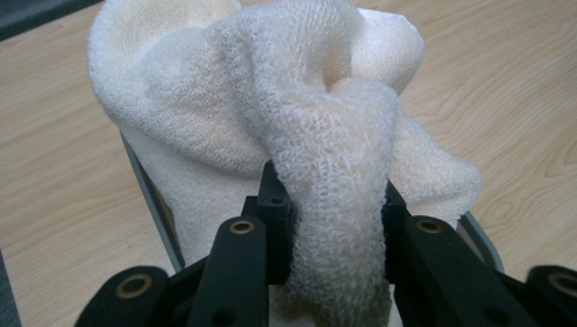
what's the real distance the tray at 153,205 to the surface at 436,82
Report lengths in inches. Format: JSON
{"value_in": 13}
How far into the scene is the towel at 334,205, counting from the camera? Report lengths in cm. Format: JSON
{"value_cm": 7}
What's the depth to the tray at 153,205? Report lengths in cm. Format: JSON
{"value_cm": 21}
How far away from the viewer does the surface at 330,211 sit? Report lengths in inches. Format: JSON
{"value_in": 3}
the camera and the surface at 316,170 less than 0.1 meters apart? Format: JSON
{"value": true}
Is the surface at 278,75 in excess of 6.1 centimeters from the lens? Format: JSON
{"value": true}
